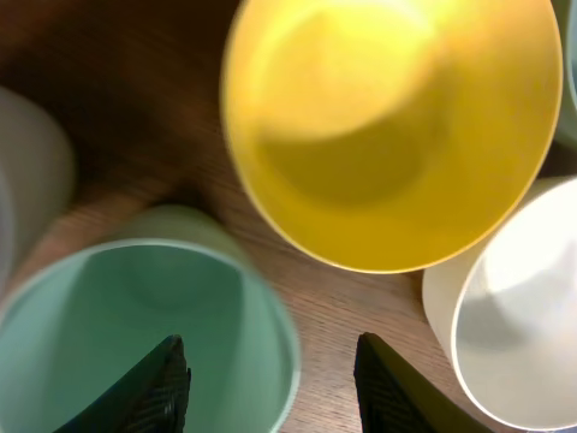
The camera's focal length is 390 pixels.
Question: I want to know how far the point at (321,66) is from the camera.
Answer: roughly 16.8 cm

Question: Quick check: how far is the point at (180,159) from the point at (558,49)?
Answer: roughly 14.6 cm

Question: Does the point at (180,159) fall at a range of less than 7 cm from the camera? Reply YES or NO.
Answer: NO

Question: Quick one: depth of the point at (515,104)?
Answer: roughly 15.2 cm

Question: Pick the farther one: the point at (558,49) or the point at (360,170).
Answer: the point at (360,170)

Question: Which is nearer to us in this shot, the point at (75,161) or the point at (323,409)?
Answer: the point at (75,161)

